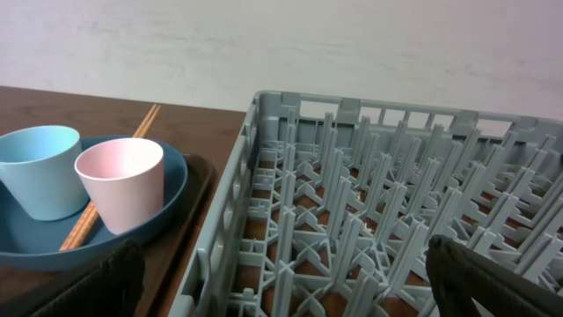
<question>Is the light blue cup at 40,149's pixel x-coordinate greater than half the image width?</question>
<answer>No.</answer>
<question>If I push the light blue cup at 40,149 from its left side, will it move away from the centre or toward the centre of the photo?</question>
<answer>Toward the centre.</answer>
